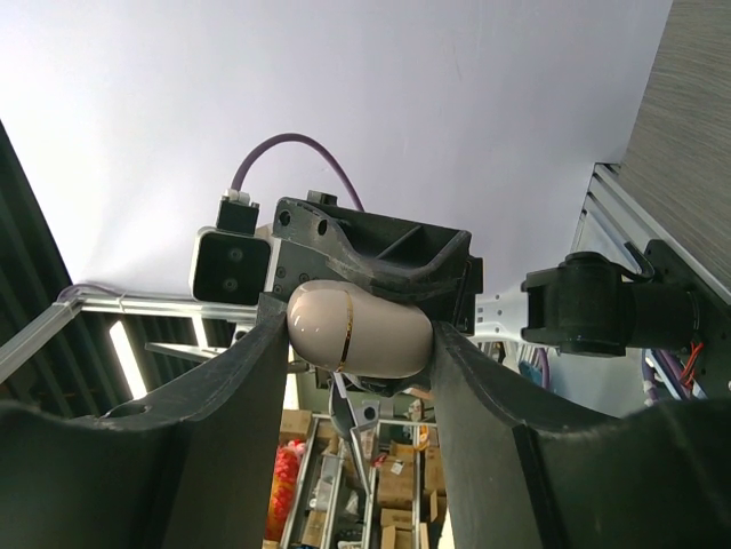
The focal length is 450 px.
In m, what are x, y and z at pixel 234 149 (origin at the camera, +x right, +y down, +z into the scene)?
(-0.202, -0.190, 0.681)

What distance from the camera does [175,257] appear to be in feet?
2.621

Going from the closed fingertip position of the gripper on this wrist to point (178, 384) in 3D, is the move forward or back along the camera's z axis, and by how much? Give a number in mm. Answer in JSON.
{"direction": "back", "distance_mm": 63}

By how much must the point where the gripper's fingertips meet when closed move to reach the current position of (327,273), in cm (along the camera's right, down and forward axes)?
(-1.8, -1.8, 8.2)

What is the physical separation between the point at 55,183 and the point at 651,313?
867mm

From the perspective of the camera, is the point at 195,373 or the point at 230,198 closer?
the point at 195,373

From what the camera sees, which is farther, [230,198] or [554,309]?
[554,309]

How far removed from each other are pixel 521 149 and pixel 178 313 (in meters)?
0.647

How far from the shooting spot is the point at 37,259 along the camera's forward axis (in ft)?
7.402

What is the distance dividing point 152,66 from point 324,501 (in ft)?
11.462

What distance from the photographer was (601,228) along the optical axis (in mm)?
628

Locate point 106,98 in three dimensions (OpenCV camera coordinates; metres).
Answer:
(-0.385, -0.258, 0.654)

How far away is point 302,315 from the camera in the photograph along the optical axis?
128 millimetres

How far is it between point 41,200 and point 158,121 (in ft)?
0.926

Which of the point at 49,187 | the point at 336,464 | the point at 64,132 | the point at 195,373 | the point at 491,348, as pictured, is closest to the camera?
the point at 195,373

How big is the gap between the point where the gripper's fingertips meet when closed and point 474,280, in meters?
0.092

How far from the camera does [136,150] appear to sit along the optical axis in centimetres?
69.5

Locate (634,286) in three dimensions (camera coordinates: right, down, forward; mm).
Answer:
(242, 11, 401)

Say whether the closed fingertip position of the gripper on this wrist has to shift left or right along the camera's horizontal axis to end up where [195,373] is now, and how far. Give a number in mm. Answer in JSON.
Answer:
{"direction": "left", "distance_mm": 33}

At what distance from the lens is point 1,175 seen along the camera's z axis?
201.0 cm

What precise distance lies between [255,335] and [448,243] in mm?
98

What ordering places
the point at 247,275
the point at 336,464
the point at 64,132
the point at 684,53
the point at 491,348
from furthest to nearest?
the point at 336,464 > the point at 491,348 > the point at 64,132 > the point at 684,53 > the point at 247,275

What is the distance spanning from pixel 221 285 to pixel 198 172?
51.4cm

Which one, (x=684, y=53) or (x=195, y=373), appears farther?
(x=684, y=53)

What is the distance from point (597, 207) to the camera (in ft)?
2.102

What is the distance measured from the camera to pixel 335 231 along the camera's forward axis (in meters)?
0.194

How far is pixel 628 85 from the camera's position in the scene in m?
0.595
